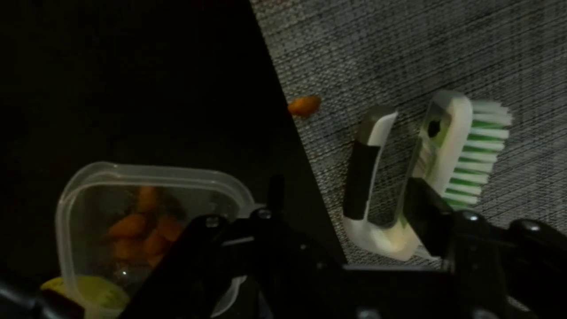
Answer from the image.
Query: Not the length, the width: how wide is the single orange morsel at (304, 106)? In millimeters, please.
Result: around 12 mm
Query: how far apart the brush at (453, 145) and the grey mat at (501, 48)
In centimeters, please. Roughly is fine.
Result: around 7 cm
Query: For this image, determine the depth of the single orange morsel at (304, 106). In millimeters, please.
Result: around 174 mm
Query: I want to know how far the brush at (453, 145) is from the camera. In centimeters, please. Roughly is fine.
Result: around 16 cm
